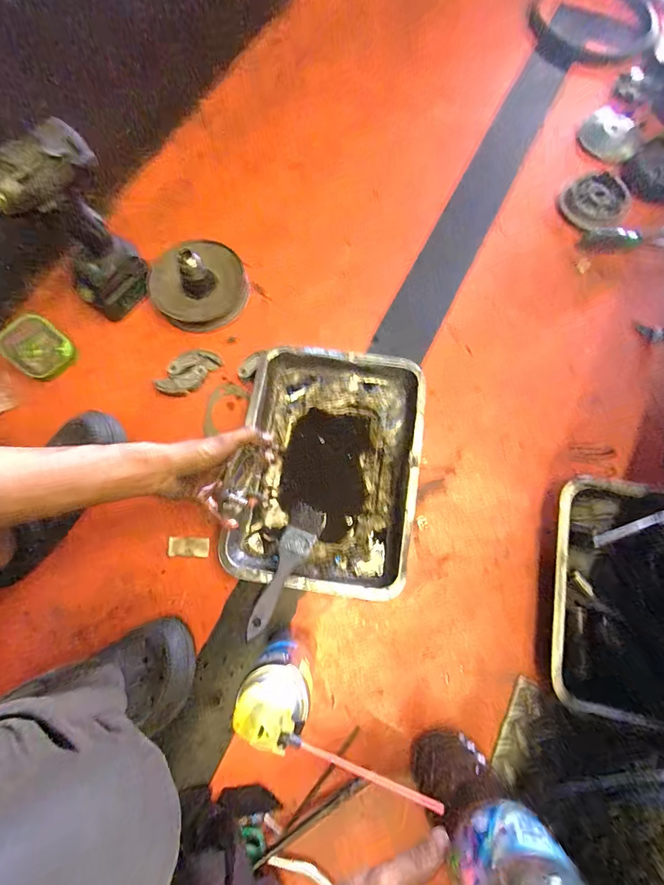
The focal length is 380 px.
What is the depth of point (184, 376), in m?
0.609
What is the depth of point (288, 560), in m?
0.496
